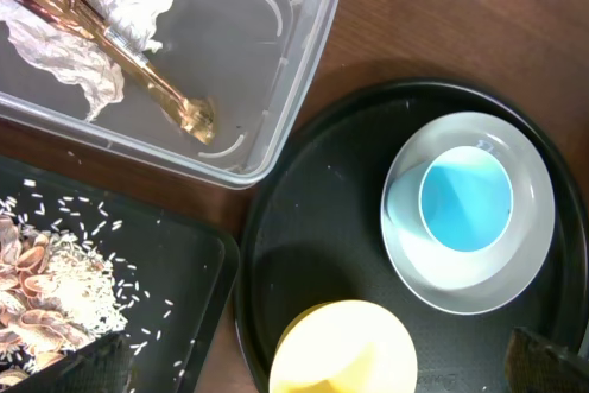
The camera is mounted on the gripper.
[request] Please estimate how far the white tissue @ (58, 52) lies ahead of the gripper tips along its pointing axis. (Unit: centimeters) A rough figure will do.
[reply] about 22 cm
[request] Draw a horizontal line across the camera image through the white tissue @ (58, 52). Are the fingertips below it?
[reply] yes
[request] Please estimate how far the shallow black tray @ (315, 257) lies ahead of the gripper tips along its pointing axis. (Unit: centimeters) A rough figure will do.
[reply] about 22 cm
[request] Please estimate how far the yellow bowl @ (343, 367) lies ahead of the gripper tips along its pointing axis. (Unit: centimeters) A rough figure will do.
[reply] about 18 cm
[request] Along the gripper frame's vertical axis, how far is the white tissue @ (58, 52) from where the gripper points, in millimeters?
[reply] up 56 mm
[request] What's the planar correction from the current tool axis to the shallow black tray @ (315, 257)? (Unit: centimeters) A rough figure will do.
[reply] left 1 cm / down 11 cm
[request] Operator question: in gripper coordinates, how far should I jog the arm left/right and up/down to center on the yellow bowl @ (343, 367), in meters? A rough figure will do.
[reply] right 0.02 m / down 0.20 m
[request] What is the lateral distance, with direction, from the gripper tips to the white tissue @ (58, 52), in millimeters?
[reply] left 188 mm
